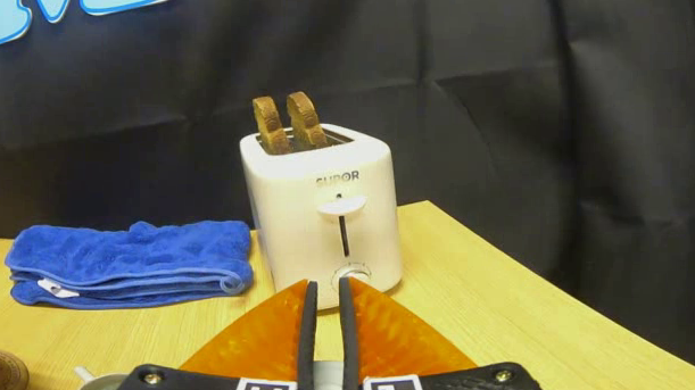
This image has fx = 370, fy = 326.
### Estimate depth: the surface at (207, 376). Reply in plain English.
The distance from the camera to the surface at (207, 376) is 3.0 inches.

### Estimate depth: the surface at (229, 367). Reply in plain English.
The distance from the camera to the surface at (229, 367) is 3.5 inches.

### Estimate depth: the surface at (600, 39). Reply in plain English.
The distance from the camera to the surface at (600, 39) is 13.1 inches.

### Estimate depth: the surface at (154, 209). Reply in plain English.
The distance from the camera to the surface at (154, 209) is 17.7 inches.

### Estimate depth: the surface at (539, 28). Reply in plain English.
The distance from the camera to the surface at (539, 28) is 15.5 inches.

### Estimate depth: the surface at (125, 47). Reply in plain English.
The distance from the camera to the surface at (125, 47) is 14.0 inches.

